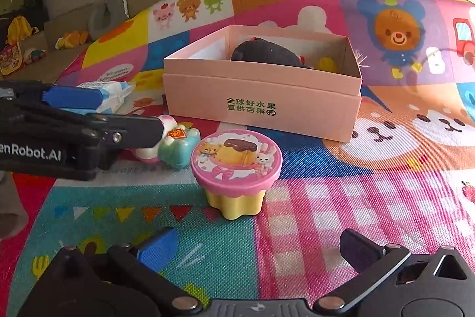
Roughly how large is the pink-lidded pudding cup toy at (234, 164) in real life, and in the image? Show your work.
Real span ≈ 5.5 cm
Edges: (212, 206), (253, 131)
Span in the image = √((253 - 212)² + (206 - 131)²) = 85 px
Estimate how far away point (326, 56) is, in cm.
34.6
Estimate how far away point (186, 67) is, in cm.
22.1
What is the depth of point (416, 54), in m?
0.328
